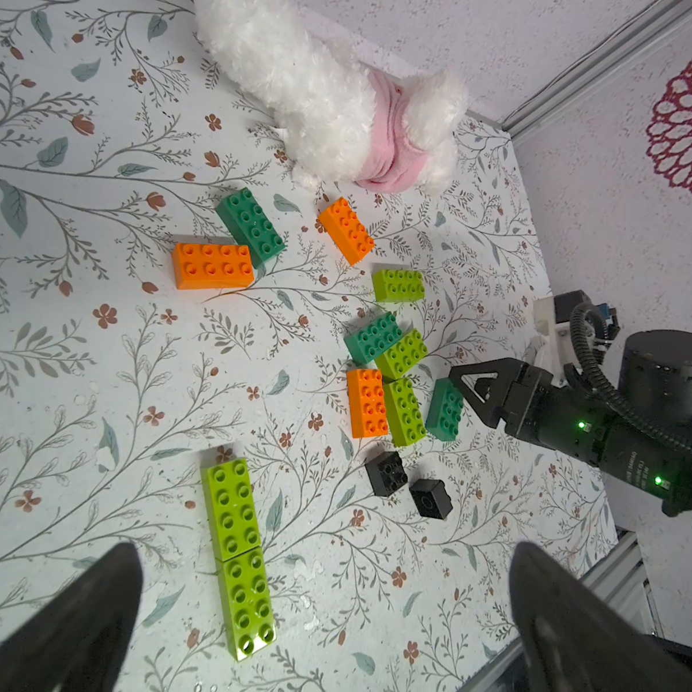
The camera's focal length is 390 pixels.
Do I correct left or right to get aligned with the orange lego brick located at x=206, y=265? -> From what I can see, left.
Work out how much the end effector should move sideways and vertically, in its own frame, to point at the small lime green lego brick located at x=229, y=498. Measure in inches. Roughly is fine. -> To line the gripper up with the small lime green lego brick located at x=229, y=498 in its own frame, it should move 3 inches to the left and 6 inches down.
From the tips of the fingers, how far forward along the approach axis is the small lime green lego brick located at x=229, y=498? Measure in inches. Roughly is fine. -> Still 6 inches.
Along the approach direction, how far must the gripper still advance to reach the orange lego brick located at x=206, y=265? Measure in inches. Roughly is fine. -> Estimated 10 inches.
